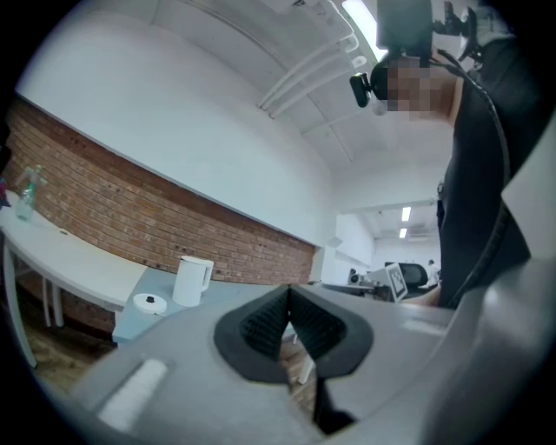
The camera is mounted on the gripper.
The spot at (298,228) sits 5ft from the camera.
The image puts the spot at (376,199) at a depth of 6ft.
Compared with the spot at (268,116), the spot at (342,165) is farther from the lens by 3ft.
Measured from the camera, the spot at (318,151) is 7ft away.
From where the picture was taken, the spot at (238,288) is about 3ft away.
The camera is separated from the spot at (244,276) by 4ft.
